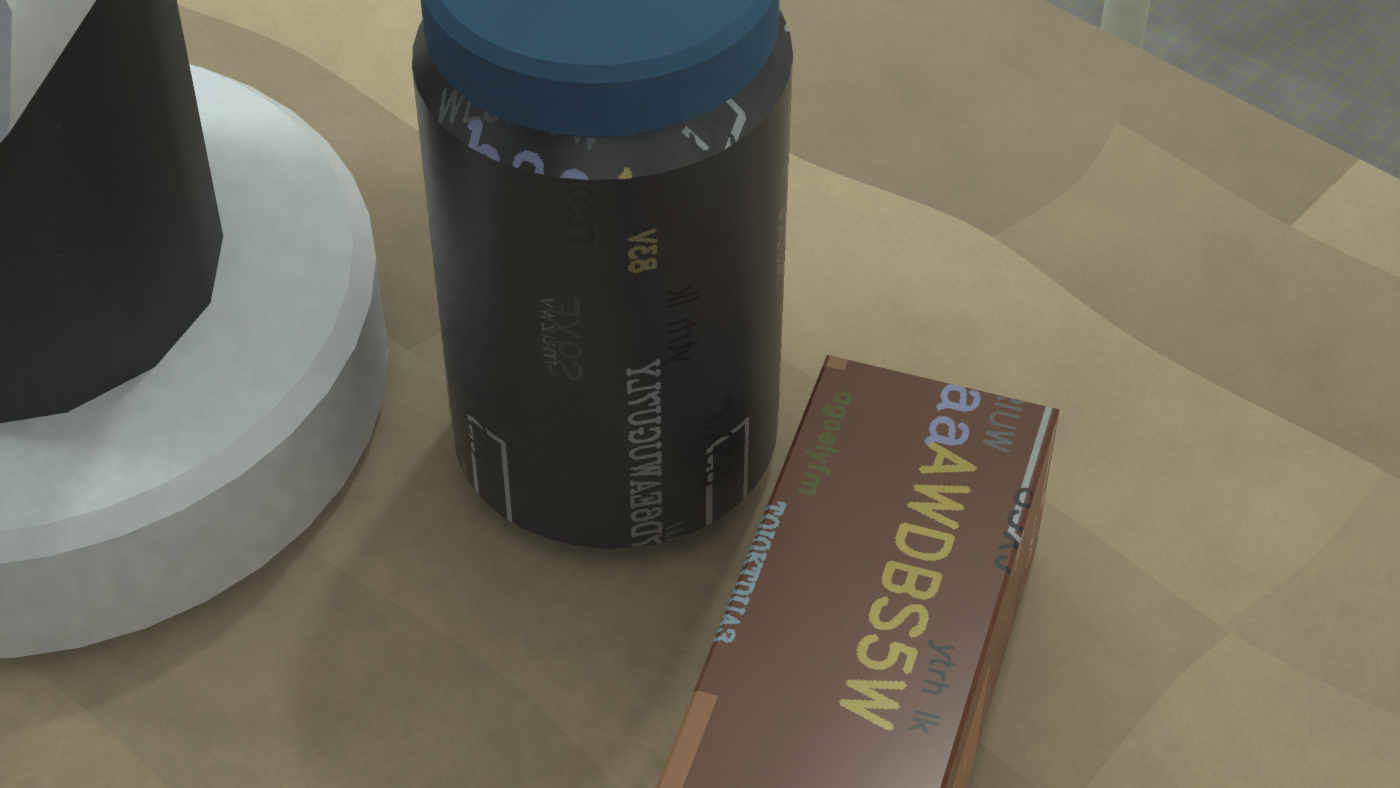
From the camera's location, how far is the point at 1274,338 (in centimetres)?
50.5

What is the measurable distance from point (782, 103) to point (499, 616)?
0.379ft

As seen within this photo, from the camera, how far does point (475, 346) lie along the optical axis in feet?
1.42

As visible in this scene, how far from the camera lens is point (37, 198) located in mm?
408

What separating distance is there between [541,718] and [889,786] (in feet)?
0.27

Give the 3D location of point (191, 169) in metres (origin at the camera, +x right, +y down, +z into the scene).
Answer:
(-0.093, -0.041, 0.445)

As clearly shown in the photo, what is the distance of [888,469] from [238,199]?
0.479 ft

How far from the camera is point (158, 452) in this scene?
0.44 metres

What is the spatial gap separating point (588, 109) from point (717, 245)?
0.04m

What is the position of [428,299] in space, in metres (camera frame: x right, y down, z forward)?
(-0.057, -0.020, 0.512)

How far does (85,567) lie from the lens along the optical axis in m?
0.43

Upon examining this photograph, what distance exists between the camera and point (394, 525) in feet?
1.54

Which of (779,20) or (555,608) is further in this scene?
(555,608)

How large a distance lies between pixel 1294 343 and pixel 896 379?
109 millimetres

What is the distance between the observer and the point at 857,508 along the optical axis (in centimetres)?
42.0

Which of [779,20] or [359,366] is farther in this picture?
[359,366]

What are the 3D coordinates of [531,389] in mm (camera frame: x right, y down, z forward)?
(-30, -1, 431)

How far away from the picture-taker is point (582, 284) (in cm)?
40.7

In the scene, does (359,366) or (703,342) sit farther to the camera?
(359,366)

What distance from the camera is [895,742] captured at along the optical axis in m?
0.39

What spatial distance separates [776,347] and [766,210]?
0.140ft
